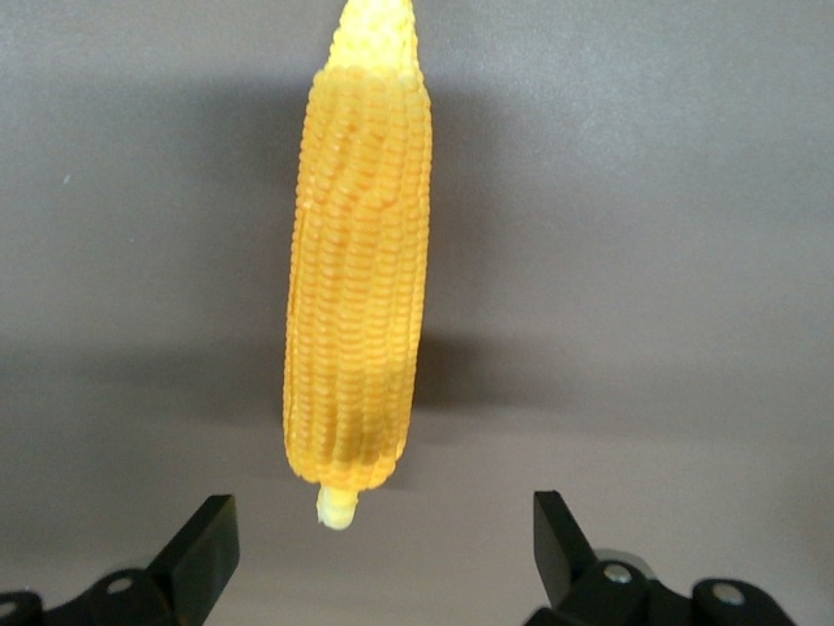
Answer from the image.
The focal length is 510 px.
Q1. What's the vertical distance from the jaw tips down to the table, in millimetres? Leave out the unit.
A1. 64

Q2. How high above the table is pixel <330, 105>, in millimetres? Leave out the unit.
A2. 34

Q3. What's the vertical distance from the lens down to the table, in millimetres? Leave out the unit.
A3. 192

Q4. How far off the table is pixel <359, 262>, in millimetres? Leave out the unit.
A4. 39

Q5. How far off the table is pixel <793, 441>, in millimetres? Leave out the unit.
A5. 0

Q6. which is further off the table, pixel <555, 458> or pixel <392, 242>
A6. pixel <392, 242>

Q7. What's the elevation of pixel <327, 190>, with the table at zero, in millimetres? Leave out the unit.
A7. 36

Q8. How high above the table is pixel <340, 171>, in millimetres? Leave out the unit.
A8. 37

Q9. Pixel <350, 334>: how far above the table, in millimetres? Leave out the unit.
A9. 40

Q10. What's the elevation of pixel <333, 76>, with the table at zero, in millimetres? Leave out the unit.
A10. 31

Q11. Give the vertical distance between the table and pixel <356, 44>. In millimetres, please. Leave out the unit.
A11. 29

